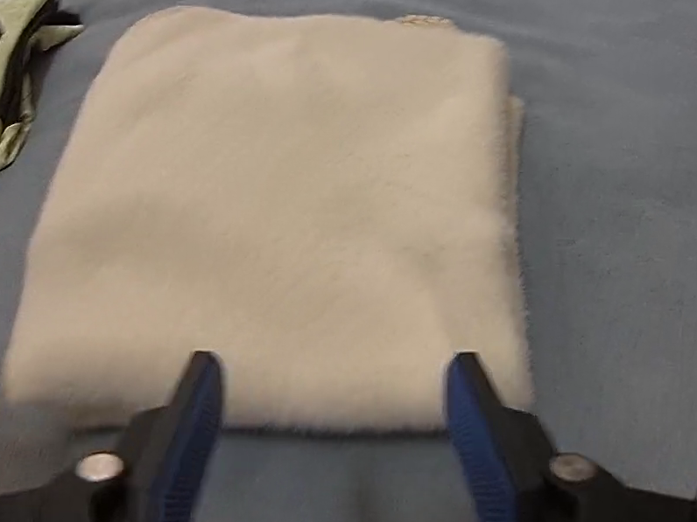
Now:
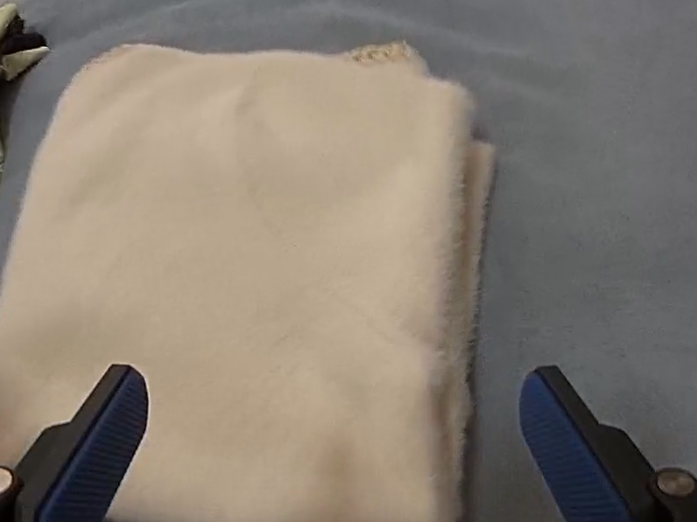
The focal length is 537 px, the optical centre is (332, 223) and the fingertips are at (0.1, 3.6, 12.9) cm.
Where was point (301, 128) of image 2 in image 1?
[352, 67]
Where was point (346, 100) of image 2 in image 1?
[396, 48]
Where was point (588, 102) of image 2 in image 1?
[600, 71]
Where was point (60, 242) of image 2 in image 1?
[120, 152]
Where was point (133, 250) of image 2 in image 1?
[195, 157]
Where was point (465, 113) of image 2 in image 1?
[502, 60]
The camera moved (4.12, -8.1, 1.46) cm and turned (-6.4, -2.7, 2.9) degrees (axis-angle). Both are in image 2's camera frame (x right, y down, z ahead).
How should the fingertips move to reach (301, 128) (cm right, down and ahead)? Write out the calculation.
Match in image 1: (352, 67)
Lens distortion: small
Without the rotation = (352, 67) rotated by (6.4, 2.7, -2.9) degrees = (369, -3)
Disparity in y = -3 − 128 = -131 px
Pixels from centre = -3 − 223 = -226 px
Depth = (focal length × move down − pixels from centre × move ahead) ÷ disparity = (537 × (-8.1) − (-226) × 1.46) ÷ (-131) = (-4349.7 − (-329.96)) ÷ (-131) = -4019.74 ÷ (-131) = 30.7 cm
Right of the camera = (x − centre x) × depth ÷ focal length = (301 − 332) × 30.7 ÷ 537 = -1.8 cm
Down from the camera = (y − centre y) × depth ÷ focal length = (128 − 223) × 30.7 ÷ 537 = -5.4 cm
From the fingertips = (right, down, depth) − fingertips = (-1.8, -5.4, 30.7) − (0.1, 3.6, 12.9) = (-1.9, -9.0, 17.8) cm
Between the fingers? no
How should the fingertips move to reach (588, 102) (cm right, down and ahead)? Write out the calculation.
Match in image 1: (600, 71)
Lens distortion: too large to triangulate
Depth by eye ≈ 30.1 cm
Right of the camera ≈ 15.9 cm
Down from the camera ≈ -7.5 cm
From the fingertips = (right, down, depth) − fingertips = (15.9, -7.5, 30.1) − (0.1, 3.6, 12.9) = (15.8, -11.1, 17.2) cm
Between the fingers? no
